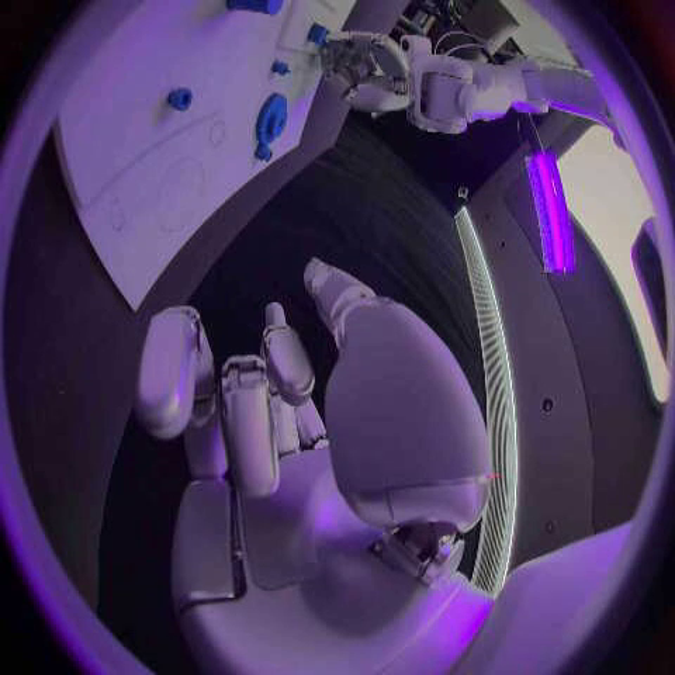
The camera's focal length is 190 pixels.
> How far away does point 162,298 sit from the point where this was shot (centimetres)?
17.6 centimetres
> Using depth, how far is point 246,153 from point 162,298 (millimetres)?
185 millimetres
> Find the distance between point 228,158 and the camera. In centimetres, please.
16.5 centimetres
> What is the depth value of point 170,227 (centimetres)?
13.8 centimetres
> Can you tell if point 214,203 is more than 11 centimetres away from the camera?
yep
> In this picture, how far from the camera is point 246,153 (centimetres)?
19.3 centimetres
